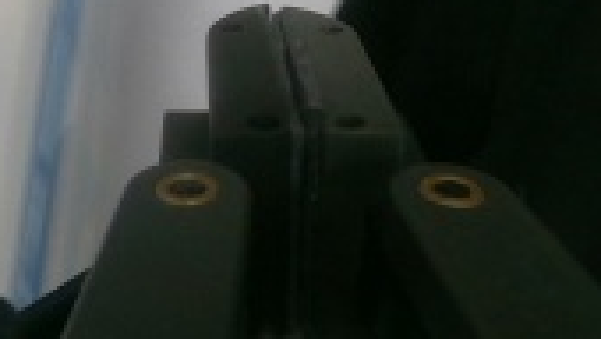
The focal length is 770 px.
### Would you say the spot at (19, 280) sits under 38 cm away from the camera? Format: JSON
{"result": true}

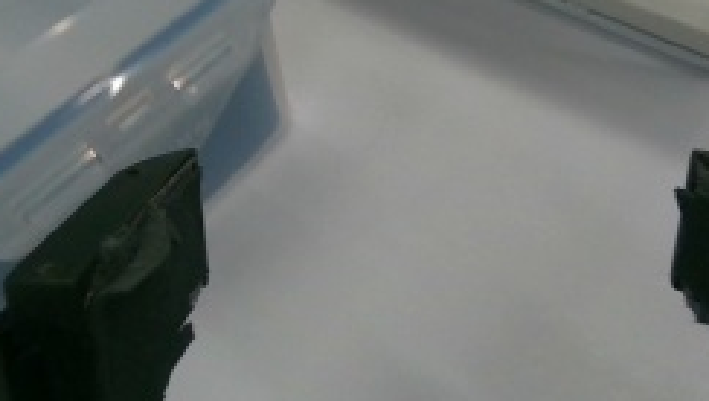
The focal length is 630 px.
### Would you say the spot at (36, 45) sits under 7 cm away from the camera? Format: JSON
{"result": false}

